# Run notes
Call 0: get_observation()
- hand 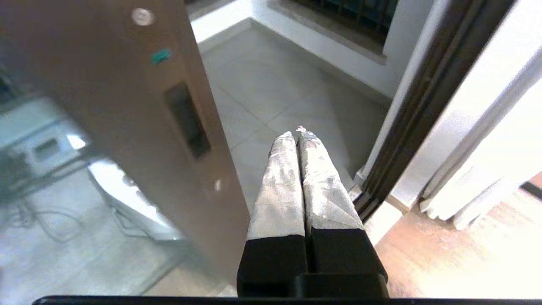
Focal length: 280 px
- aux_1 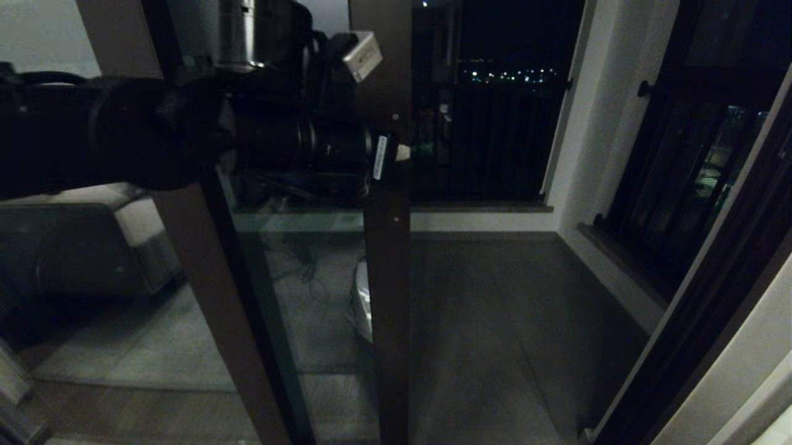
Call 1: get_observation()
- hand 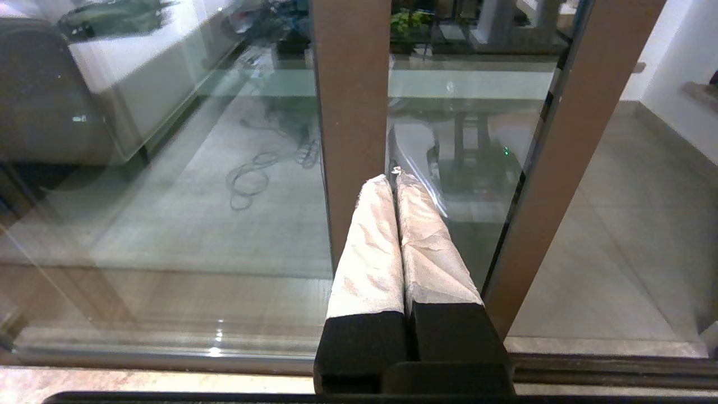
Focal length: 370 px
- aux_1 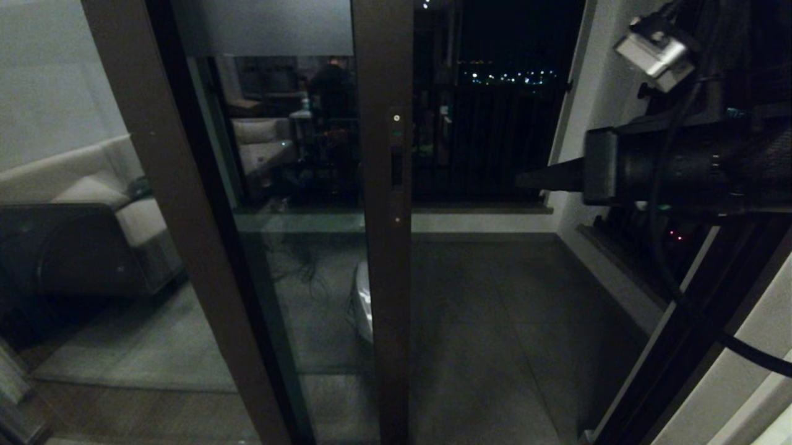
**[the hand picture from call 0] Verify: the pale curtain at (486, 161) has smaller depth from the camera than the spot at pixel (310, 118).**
yes

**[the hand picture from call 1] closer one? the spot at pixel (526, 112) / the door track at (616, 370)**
the spot at pixel (526, 112)

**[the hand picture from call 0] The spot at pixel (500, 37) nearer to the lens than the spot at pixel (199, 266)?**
yes

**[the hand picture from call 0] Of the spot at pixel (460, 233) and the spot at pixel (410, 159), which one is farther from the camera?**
the spot at pixel (460, 233)

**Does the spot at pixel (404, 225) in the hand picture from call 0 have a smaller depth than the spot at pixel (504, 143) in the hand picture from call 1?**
no

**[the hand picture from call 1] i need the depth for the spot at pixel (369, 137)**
44.1 cm

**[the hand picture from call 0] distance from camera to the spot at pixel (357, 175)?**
133.4 cm

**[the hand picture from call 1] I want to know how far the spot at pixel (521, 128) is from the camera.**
49.5 cm

